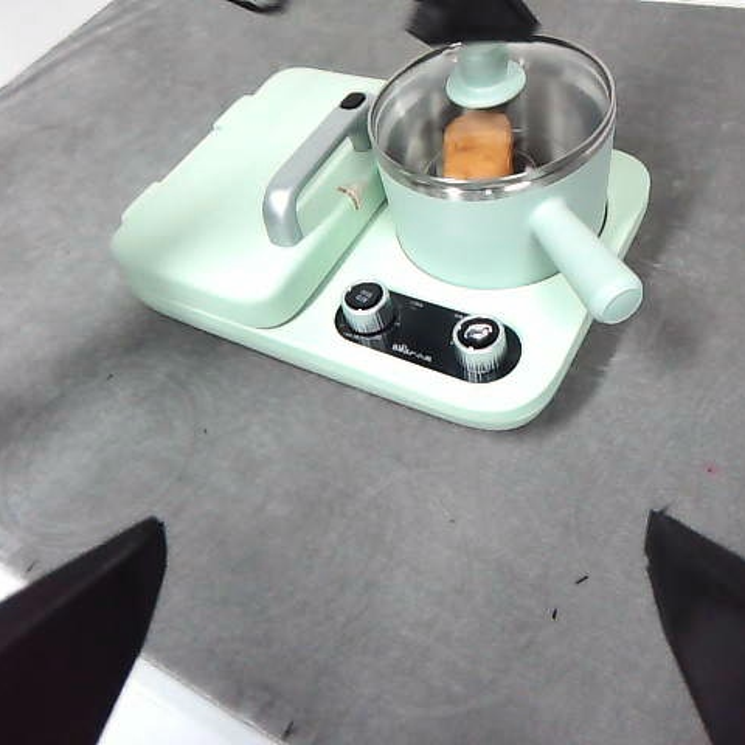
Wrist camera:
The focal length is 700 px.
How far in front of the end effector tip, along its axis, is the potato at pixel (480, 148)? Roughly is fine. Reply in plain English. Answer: Measured along the approach axis, the fingertips are short of the potato at pixel (480, 148) by 14 in.
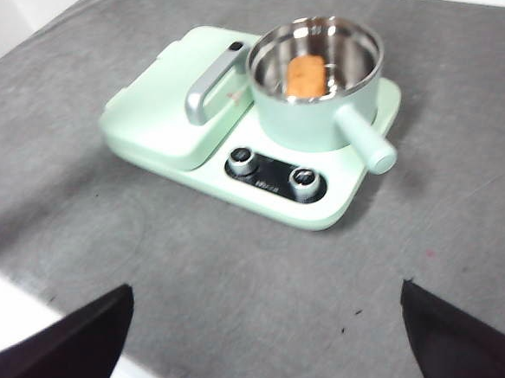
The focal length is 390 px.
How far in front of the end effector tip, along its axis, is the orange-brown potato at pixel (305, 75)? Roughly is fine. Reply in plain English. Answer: Measured along the approach axis, the fingertips are short of the orange-brown potato at pixel (305, 75) by 14 in.
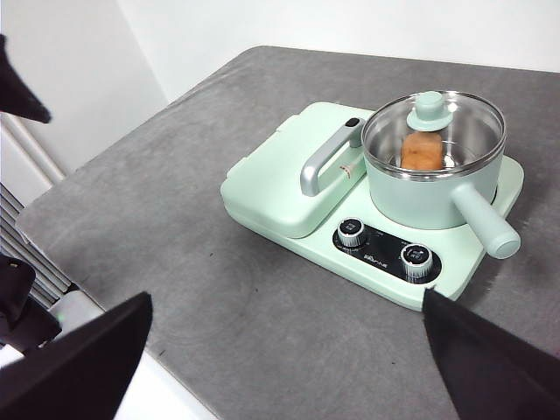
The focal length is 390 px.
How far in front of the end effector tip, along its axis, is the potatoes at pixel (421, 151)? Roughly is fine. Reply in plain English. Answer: Measured along the approach axis, the fingertips are short of the potatoes at pixel (421, 151) by 13 in.
